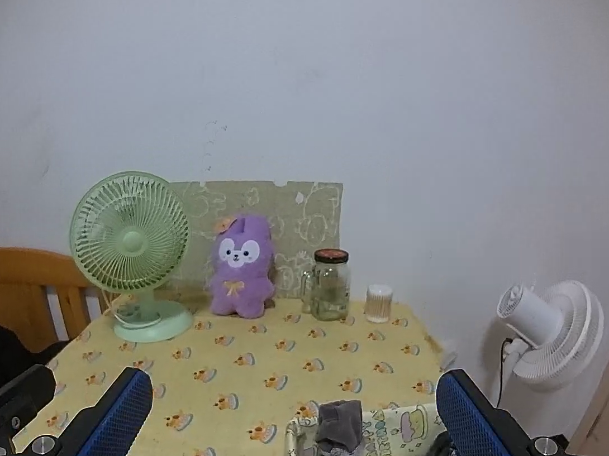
Q1. The purple plush doesn't move. Which way, right or left, does the yellow cartoon-print fabric box seen at <396, 433> need to travel in the image to reach it?
A1. Left.

Q2. Is the purple plush too wide for a 84 millimetres grip? (yes/no)
A2. Yes.

Q3. Is the yellow cartoon-print fabric box seen at <396, 433> positioned nearer to the camera than the purple plush, or farther away from it? Answer with closer or farther.
A3. Closer.

